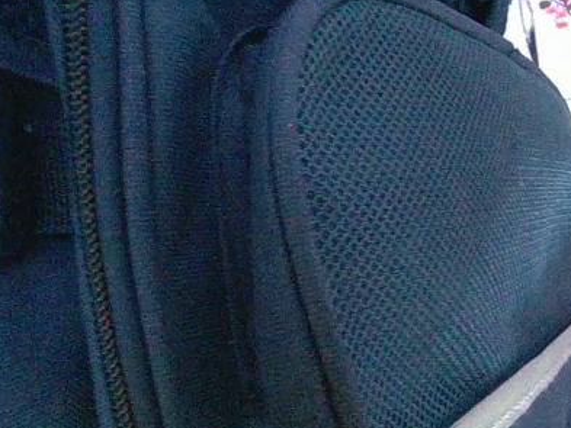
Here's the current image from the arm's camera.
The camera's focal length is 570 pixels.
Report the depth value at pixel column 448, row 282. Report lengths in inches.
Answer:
5.1
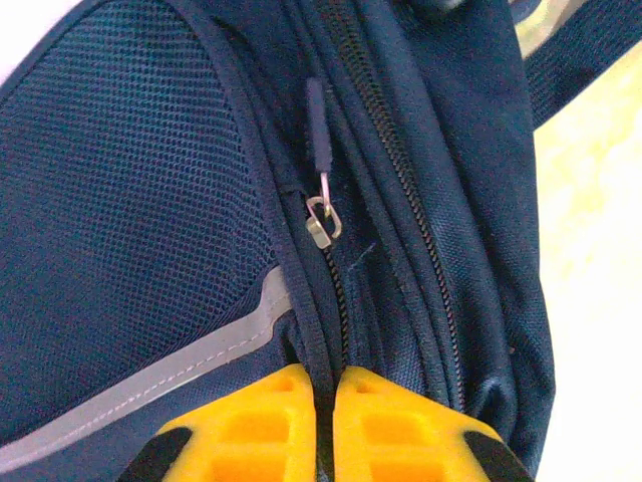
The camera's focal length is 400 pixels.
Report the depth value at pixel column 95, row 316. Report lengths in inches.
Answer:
5.4
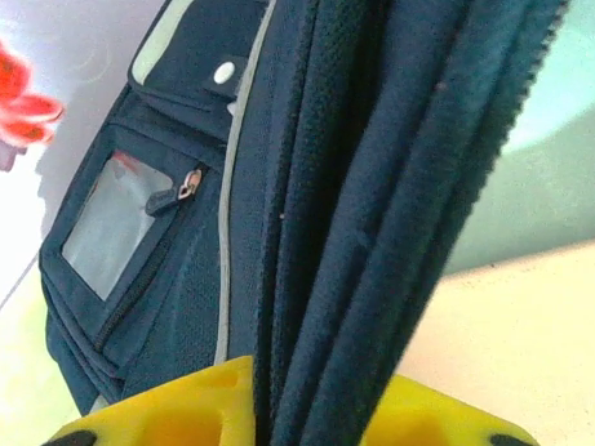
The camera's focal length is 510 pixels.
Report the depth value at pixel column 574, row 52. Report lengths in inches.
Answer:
8.3
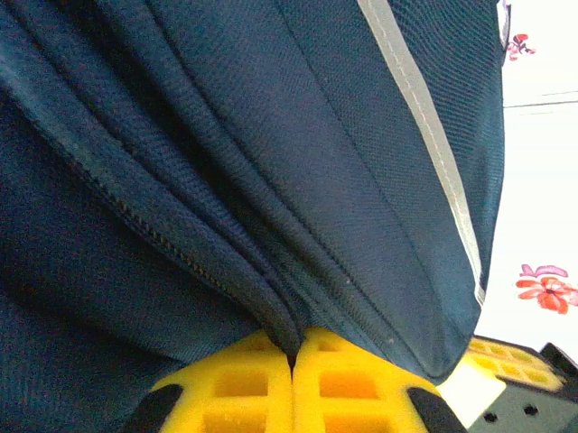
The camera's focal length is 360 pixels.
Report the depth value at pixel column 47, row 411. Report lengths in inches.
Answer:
2.8
